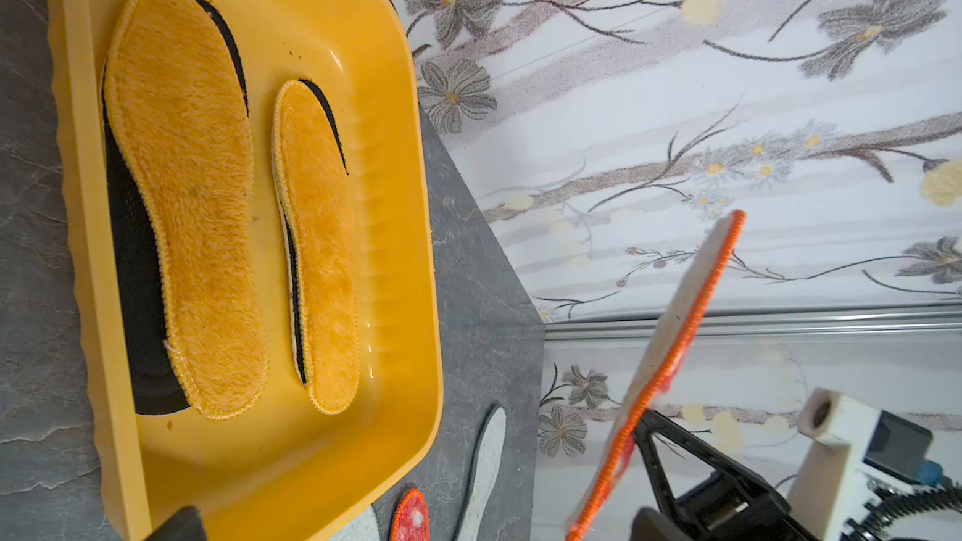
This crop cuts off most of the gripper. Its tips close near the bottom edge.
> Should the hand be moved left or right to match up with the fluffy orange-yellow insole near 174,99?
Left
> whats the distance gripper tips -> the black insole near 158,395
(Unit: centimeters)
18.6 centimeters
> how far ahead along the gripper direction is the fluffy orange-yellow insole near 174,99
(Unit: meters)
0.181 meters
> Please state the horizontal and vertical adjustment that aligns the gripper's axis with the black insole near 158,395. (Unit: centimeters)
Left: 14.0 centimeters, then down: 5.4 centimeters
